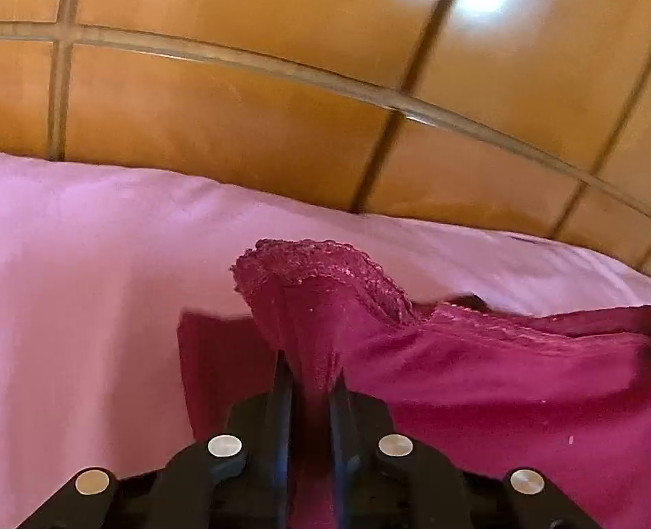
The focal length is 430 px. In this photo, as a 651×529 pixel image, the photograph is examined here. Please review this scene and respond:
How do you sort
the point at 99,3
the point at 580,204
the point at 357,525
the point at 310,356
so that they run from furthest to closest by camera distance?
the point at 580,204 → the point at 99,3 → the point at 310,356 → the point at 357,525

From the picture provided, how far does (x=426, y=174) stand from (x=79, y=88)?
458 millimetres

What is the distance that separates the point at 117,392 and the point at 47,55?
0.373 m

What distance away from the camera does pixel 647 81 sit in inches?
19.93

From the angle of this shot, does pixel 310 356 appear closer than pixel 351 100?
Yes

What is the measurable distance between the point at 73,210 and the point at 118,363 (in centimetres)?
16.6

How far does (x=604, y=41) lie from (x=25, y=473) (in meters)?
0.773

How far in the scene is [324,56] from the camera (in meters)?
0.433

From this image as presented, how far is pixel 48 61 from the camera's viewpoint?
1.160 ft

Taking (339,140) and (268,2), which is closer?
(268,2)

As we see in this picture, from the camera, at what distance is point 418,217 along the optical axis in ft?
2.036

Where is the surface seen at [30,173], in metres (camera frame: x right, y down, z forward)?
(-0.288, -0.089, 0.337)

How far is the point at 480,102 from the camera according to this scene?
1.661 ft

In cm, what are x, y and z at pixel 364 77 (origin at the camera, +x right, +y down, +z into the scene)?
(4.7, -21.8, 45.9)

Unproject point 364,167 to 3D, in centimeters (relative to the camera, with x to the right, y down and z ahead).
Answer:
(5.2, -12.7, 54.5)

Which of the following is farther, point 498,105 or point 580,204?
point 580,204

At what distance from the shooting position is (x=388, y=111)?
0.496m

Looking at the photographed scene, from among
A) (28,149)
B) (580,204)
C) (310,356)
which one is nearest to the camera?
(310,356)

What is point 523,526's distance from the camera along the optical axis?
55 millimetres

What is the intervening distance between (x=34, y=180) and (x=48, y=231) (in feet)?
0.255

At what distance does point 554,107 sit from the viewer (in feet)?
1.726

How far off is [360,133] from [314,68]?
0.345 feet

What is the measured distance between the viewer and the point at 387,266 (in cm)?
43.4
